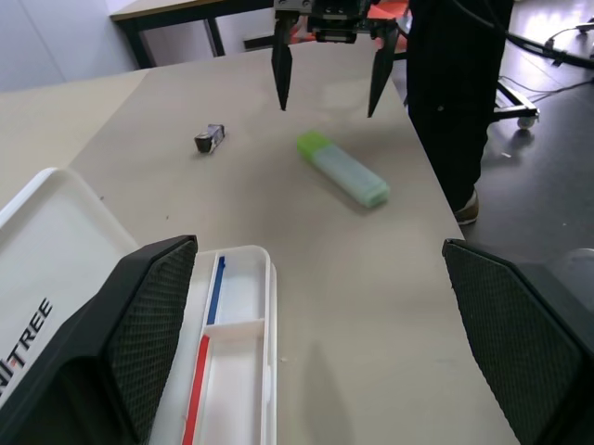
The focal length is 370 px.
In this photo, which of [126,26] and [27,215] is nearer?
[27,215]

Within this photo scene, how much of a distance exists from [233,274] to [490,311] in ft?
0.581

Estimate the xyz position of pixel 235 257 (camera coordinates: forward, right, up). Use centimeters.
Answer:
(24.0, -4.0, -2.2)

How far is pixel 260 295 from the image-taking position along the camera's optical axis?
0.727 feet

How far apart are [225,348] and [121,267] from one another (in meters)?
0.138

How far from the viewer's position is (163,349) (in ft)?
0.254

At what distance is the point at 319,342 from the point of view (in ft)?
0.640

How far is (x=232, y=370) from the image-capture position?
0.188 m

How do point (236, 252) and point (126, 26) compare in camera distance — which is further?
point (126, 26)

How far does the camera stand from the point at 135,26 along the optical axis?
3.404 feet

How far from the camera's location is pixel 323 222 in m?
0.269

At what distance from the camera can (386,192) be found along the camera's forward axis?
276mm

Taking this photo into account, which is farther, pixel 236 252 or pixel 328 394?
pixel 236 252

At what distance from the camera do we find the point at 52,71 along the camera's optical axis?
83.8 cm

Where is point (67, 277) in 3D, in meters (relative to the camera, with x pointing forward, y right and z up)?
(0.164, -0.104, -0.024)

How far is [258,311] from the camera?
0.697 feet

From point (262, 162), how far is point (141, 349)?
28.9 centimetres

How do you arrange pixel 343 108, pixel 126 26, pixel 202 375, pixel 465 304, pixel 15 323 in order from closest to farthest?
pixel 465 304 < pixel 15 323 < pixel 202 375 < pixel 343 108 < pixel 126 26

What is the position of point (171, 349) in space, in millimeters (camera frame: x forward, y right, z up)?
(82, -28, -29)

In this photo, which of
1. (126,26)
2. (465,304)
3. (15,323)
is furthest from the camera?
(126,26)

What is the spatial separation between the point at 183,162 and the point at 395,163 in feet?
0.670

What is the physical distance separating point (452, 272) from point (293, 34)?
283mm

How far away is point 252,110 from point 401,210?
0.816 ft
